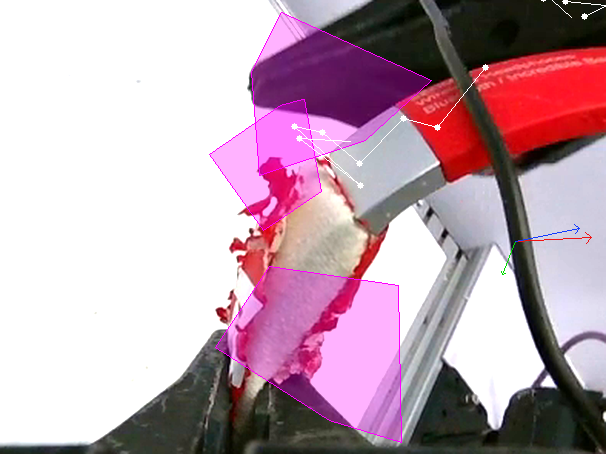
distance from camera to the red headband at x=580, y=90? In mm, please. 95 millimetres.
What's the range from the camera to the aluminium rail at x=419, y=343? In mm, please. 542 millimetres.
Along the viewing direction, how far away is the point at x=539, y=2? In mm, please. 162 millimetres.
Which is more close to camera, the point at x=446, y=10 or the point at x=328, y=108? The point at x=446, y=10.
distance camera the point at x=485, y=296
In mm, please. 649 millimetres.
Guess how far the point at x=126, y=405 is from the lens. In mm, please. 336 millimetres.
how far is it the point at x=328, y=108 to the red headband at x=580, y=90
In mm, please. 118 millimetres.
